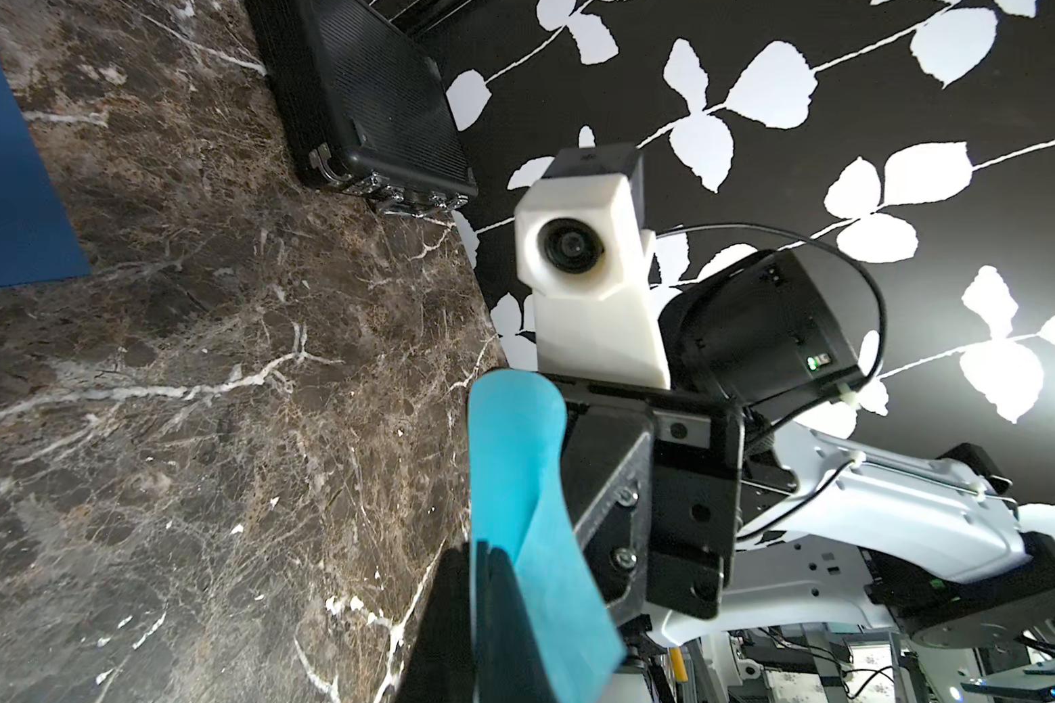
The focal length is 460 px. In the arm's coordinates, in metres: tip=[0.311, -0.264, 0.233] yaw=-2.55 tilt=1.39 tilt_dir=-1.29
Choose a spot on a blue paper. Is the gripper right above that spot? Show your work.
Blue paper: pixel (500, 478)
Spot straight below the gripper: (13, 657)
Offset right in the image ≈ -0.007 m (as if seen from straight overhead; perspective puts the point's pixel right of the landing spot)
Offset up in the image ≈ 0.013 m
Image right, in the arm's axes = (cos(yaw), sin(yaw)) = (cos(-2.55), sin(-2.55)) = (-0.830, -0.558)
Image up, in the arm's axes = (-sin(yaw), cos(yaw)) = (0.558, -0.830)
Move = offset right * image right + offset up * image up = -0.007 * (-0.830, -0.558) + 0.013 * (0.558, -0.830) = (0.013, -0.007) m
Goal = tip + move = (0.311, -0.264) + (0.013, -0.007) = (0.324, -0.271) m
Length of the move = sqrt(0.013^2 + (-0.007)^2) = 0.015 m
Lined up (within 0.02 m)? 0.015 < 0.02, so yes
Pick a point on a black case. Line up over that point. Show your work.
Black case: pixel (355, 83)
Spot straight below the gripper: (13, 657)
Offset right in the image ≈ 0.002 m
Offset up in the image ≈ 0.415 m
Image right, in the arm's axes = (cos(yaw), sin(yaw)) = (cos(-2.55), sin(-2.55)) = (-0.830, -0.558)
Image up, in the arm's axes = (-sin(yaw), cos(yaw)) = (0.558, -0.830)
Move = offset right * image right + offset up * image up = 0.002 * (-0.830, -0.558) + 0.415 * (0.558, -0.830) = (0.230, -0.346) m
Goal = tip + move = (0.311, -0.264) + (0.230, -0.346) = (0.541, -0.610) m
Length of the move = sqrt(0.230^2 + (-0.346)^2) = 0.415 m
Already lined up (within 0.02 m)? 0.415 >= 0.02, so no
